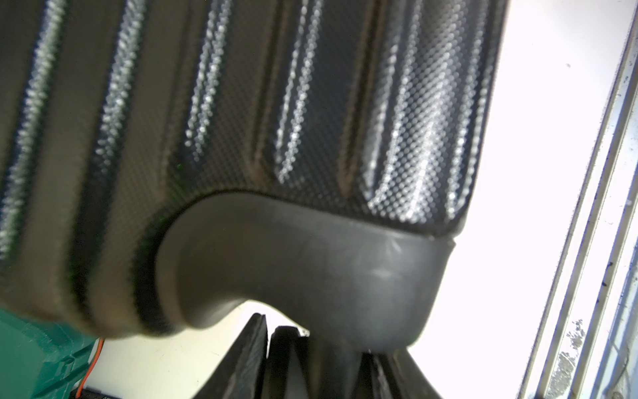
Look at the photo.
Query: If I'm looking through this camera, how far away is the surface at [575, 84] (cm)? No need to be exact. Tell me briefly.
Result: From the viewpoint of this photo, the surface at [575, 84] is 25 cm away.
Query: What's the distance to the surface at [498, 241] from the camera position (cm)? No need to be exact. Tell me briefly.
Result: The surface at [498, 241] sits 25 cm from the camera.
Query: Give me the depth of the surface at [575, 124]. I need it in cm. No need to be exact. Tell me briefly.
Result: The estimated depth of the surface at [575, 124] from the camera is 25 cm.
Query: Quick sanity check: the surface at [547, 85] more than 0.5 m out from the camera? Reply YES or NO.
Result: NO
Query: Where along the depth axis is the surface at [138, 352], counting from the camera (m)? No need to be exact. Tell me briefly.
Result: From the lens, the surface at [138, 352] is about 0.28 m away.
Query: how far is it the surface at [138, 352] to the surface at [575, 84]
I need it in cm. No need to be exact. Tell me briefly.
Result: The surface at [138, 352] and the surface at [575, 84] sit about 60 cm from each other.
